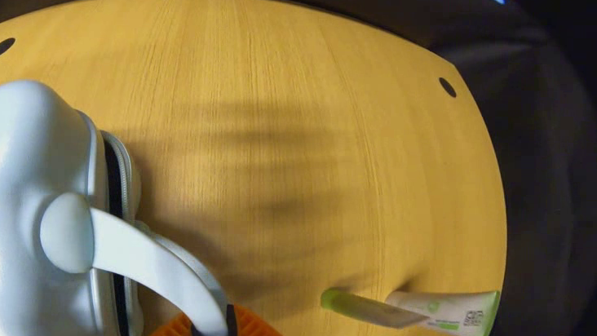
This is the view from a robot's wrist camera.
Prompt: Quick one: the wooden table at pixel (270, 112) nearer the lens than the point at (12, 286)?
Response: No

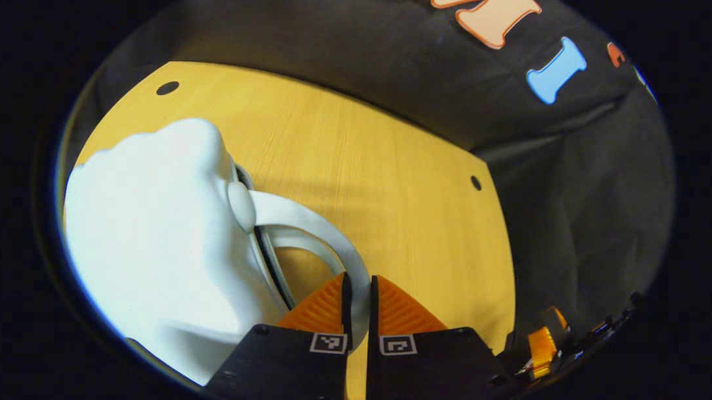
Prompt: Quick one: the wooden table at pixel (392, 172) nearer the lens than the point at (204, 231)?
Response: No

